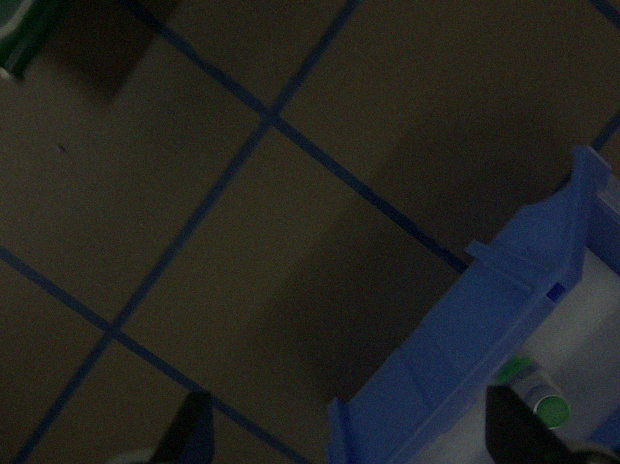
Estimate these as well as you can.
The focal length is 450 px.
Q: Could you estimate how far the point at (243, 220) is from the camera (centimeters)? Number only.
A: 39.4
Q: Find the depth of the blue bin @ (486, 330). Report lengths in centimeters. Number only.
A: 29.8
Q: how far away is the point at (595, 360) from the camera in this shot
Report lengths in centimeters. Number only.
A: 40.3
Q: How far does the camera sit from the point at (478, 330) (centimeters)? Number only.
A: 30.7
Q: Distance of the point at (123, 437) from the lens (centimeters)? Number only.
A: 42.5
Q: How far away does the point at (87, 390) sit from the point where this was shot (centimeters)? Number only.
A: 41.7
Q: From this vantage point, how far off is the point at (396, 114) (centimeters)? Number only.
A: 38.1
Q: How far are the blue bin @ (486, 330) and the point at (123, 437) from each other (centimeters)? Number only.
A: 34.7
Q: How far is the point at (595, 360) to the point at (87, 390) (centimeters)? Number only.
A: 46.6
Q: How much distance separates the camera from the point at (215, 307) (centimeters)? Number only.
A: 40.6
